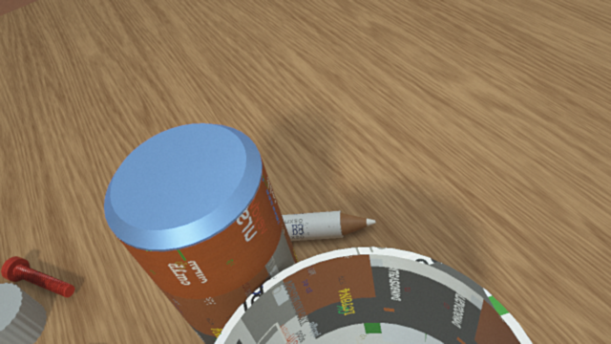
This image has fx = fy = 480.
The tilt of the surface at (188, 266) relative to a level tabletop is 90°.
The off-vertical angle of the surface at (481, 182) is 90°.
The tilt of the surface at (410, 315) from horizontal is 89°.
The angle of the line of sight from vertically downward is 43°.
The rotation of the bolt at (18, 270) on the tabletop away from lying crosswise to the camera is 24°.
